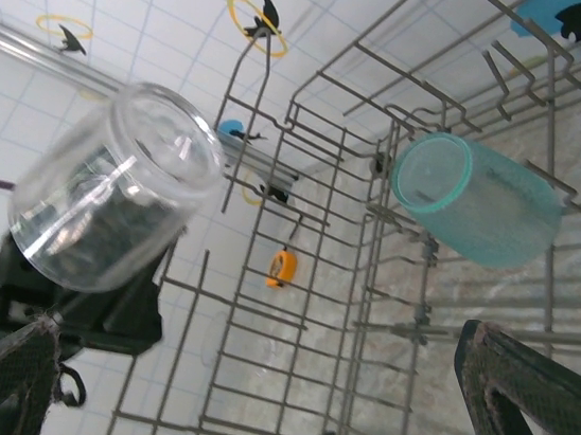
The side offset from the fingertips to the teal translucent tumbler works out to 13.4 cm to the right.
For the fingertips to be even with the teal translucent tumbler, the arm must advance 14.9 cm.
